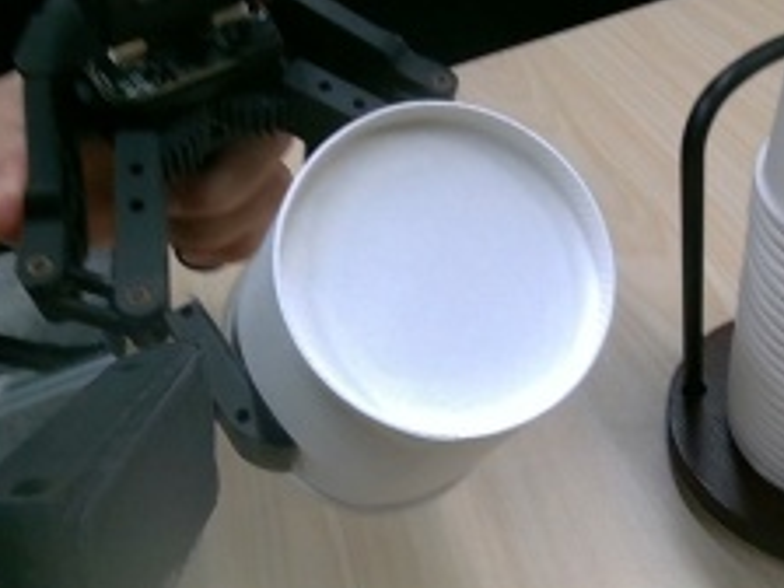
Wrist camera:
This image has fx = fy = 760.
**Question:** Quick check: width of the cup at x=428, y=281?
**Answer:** 7.0 centimetres

